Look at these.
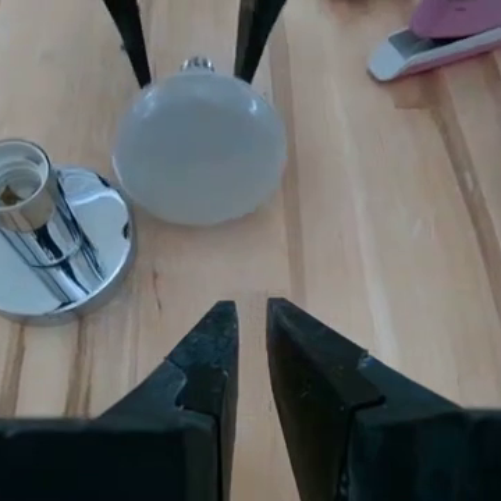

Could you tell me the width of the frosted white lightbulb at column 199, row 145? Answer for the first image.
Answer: About 9.0 cm, judging by the image.
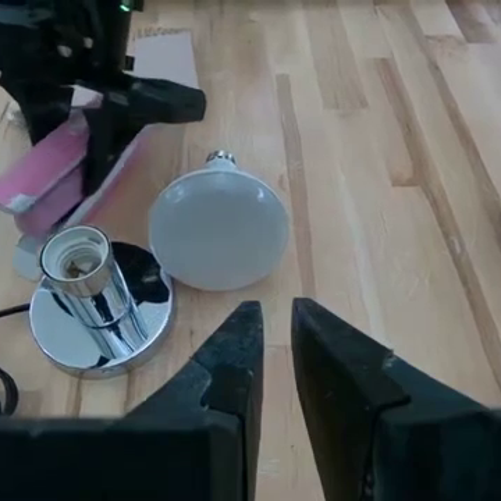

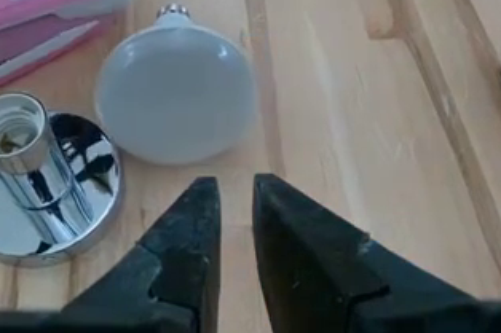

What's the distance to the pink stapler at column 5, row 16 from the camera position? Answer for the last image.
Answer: About 32.1 cm from the camera.
